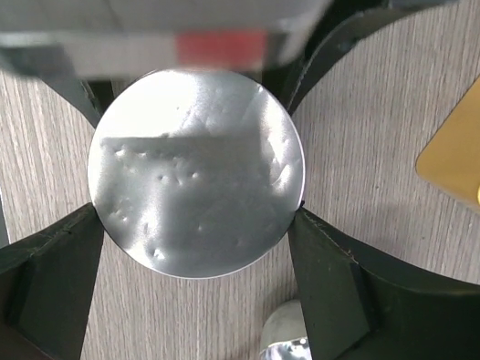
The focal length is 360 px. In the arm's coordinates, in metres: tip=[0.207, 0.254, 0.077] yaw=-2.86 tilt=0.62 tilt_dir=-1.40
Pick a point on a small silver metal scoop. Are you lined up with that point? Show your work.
Small silver metal scoop: at (289, 359)
Spot straight below the gripper: (197, 215)
Error right in the image: about 0.061 m
Error up in the image: about -0.116 m
Image right, in the arm's axes = (cos(yaw), sin(yaw)) = (cos(-2.86), sin(-2.86)) = (-0.961, -0.278)
Image up, in the arm's axes = (-sin(yaw), cos(yaw)) = (0.278, -0.961)
Move = error right * image right + error up * image up = 0.061 * (-0.961, -0.278) + (-0.116) * (0.278, -0.961) = (-0.091, 0.095) m
Target = tip + move = (0.207, 0.254) + (-0.091, 0.095) = (0.116, 0.349) m
Length of the move = sqrt((-0.091)^2 + 0.095^2) = 0.132 m
Lined up (within 0.02 m)? 0.132 >= 0.02, so no
